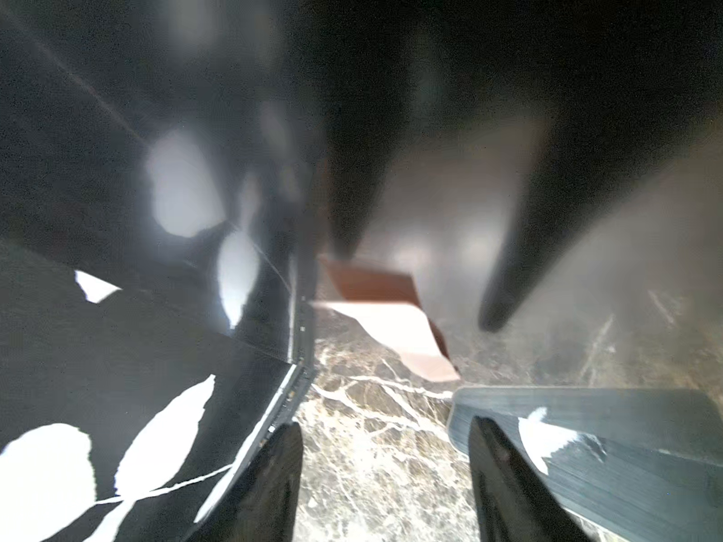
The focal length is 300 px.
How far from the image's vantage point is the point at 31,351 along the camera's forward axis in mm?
177

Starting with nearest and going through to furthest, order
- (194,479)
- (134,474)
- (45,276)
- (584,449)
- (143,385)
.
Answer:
1. (45,276)
2. (143,385)
3. (134,474)
4. (584,449)
5. (194,479)

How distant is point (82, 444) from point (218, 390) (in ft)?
0.352

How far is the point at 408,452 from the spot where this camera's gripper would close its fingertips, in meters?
0.277

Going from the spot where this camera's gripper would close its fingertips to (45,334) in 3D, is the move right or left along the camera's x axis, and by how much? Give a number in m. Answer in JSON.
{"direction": "left", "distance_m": 0.180}

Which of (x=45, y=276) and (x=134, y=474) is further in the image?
(x=134, y=474)

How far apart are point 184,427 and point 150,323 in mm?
120

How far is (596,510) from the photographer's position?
0.900 ft

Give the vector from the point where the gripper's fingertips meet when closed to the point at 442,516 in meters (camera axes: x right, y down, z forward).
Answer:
(0.076, 0.181, 0.209)

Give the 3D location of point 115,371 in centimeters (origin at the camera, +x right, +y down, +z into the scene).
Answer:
(-16.9, 6.5, 22.1)

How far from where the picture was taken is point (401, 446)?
0.336 meters

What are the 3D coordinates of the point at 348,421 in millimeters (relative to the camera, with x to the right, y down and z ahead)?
(-14, 163, 358)

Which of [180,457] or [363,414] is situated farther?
[363,414]

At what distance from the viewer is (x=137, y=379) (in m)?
0.237

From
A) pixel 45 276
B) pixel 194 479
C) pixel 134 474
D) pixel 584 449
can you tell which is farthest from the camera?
pixel 194 479

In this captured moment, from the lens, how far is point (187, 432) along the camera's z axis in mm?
302

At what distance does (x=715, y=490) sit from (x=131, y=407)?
49.6 cm

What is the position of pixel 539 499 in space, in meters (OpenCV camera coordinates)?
(0.037, 0.045, 0.063)

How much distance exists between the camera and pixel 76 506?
23.4cm

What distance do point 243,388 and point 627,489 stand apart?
0.390 meters

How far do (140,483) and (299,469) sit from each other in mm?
262

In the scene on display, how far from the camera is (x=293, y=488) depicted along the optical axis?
0.096 m

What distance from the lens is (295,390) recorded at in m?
0.386

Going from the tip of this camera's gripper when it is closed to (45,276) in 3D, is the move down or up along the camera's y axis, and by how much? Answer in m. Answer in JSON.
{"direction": "up", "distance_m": 0.046}

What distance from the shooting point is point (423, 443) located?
0.332m

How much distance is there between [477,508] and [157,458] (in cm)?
29.9

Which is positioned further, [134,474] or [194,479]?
[194,479]
